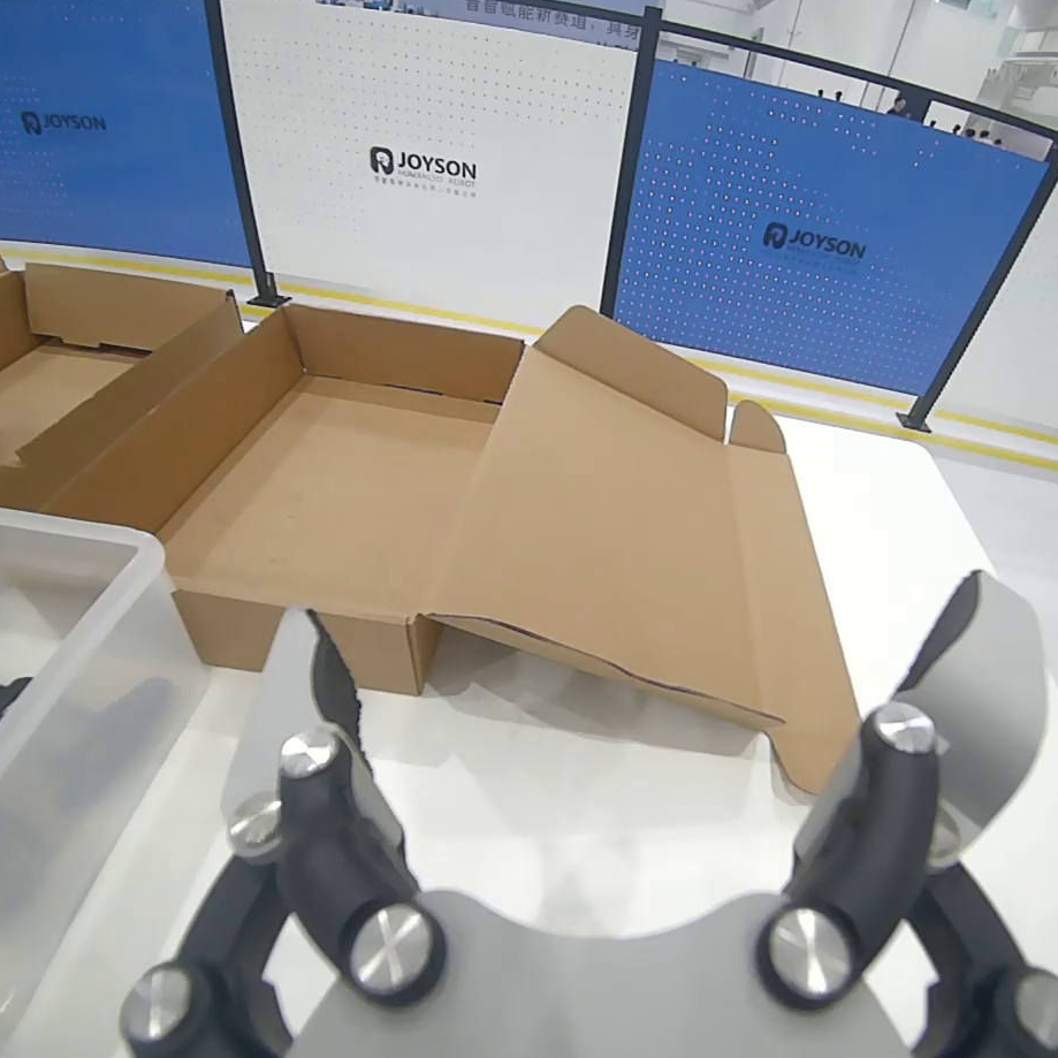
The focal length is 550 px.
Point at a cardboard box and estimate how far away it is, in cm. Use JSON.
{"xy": [343, 465], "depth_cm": 42.8}
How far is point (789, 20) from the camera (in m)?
2.002
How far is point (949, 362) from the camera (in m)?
2.257
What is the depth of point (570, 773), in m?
0.293
